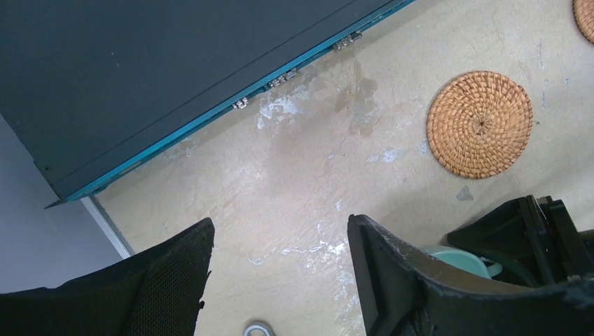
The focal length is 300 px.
(1) open gripper how much for the woven coaster at (479,118)? No need to be exact.
Solution: Best guess: 11 centimetres.
